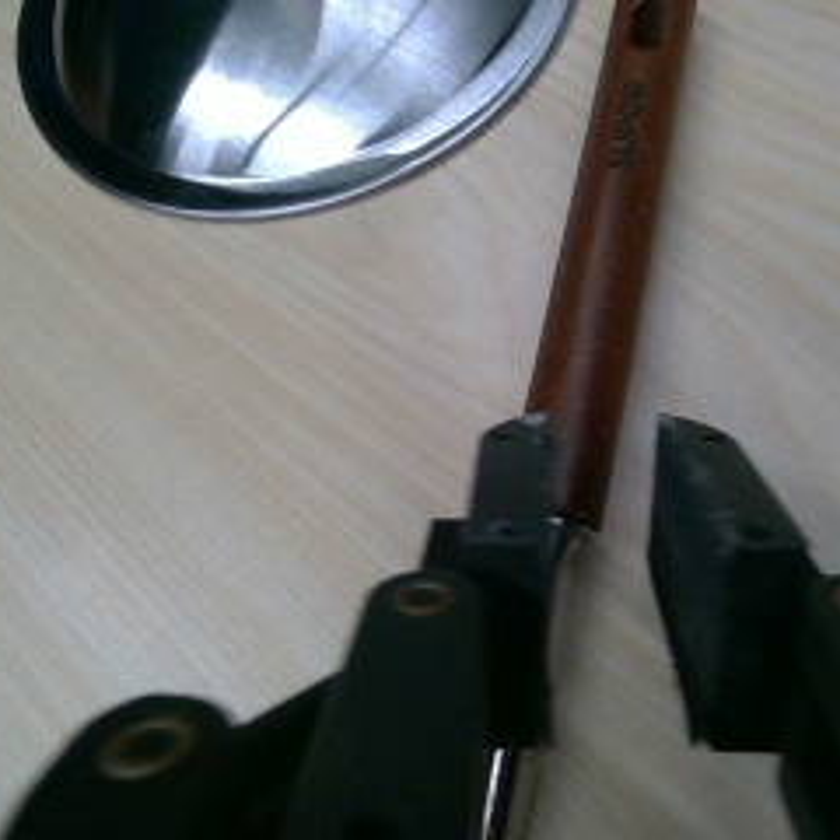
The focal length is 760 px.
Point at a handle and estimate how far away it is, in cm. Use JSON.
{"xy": [607, 264], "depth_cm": 13.0}
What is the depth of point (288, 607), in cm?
14.2
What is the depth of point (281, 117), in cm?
18.1
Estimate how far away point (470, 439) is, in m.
0.149
